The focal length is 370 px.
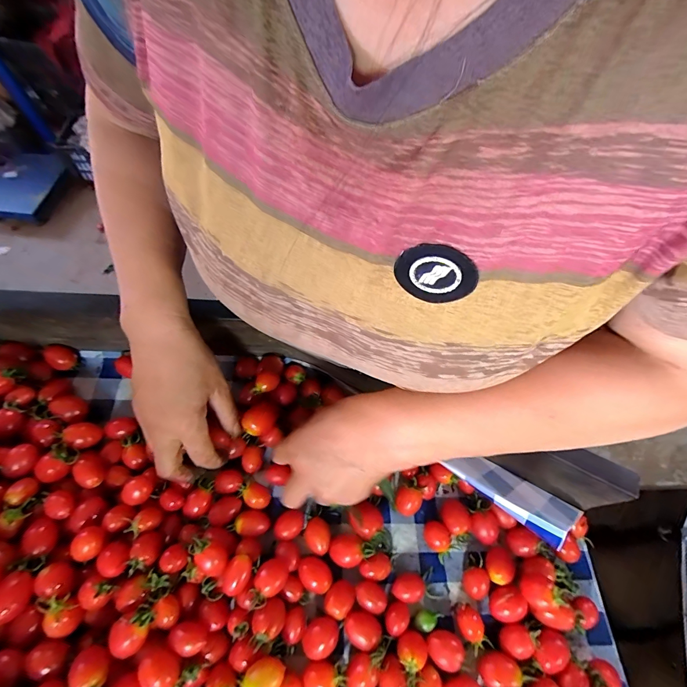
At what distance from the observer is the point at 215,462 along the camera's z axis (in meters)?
0.331

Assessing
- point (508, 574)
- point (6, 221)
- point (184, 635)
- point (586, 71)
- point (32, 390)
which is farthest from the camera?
point (6, 221)

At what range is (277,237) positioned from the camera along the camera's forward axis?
0.196 meters

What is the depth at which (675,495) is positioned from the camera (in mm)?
452

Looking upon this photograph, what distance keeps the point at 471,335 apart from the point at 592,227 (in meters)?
0.068

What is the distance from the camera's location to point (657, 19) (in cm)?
11.1

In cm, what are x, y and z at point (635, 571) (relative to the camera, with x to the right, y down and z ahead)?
(34.2, 26.7, 43.0)

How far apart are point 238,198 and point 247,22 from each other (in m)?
0.073

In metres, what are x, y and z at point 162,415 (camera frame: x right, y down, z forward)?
(-0.148, 0.058, 0.299)

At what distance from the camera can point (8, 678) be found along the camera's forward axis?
0.856 ft

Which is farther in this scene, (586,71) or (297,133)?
(297,133)

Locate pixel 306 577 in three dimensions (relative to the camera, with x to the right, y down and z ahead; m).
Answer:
(-0.032, 0.205, 0.322)

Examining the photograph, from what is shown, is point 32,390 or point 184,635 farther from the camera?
point 32,390

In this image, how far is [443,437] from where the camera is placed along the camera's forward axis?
0.849 ft

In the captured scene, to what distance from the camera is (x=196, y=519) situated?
1.117ft

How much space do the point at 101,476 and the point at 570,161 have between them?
1.369 ft

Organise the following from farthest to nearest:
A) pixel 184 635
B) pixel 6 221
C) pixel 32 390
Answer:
1. pixel 6 221
2. pixel 32 390
3. pixel 184 635

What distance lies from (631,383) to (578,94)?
0.578 ft

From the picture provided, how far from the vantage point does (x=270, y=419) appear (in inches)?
14.31

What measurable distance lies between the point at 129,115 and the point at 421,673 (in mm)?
489

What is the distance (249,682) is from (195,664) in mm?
45

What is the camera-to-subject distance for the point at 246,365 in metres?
0.414
